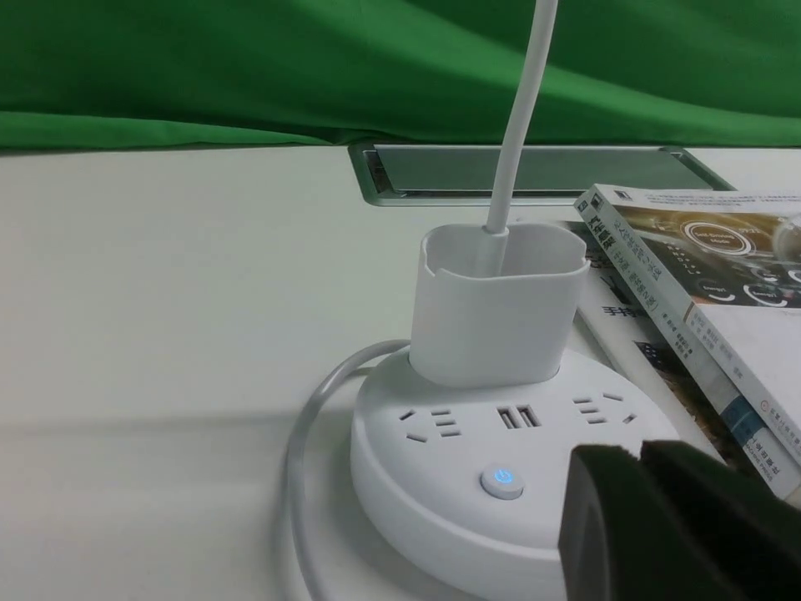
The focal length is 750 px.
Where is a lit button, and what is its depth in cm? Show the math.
Location: (502, 482)
Edges: (479, 478), (524, 486)
Size in pixels = √((524 - 479)² + (486 - 478)²) = 46 px
Real size ≈ 1.6 cm
Depth = focal length × real size / size in pixels = 750 × 1.6 / 46 = 26.1 cm
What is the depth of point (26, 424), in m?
0.333
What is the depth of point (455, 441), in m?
0.292
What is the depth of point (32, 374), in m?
0.361
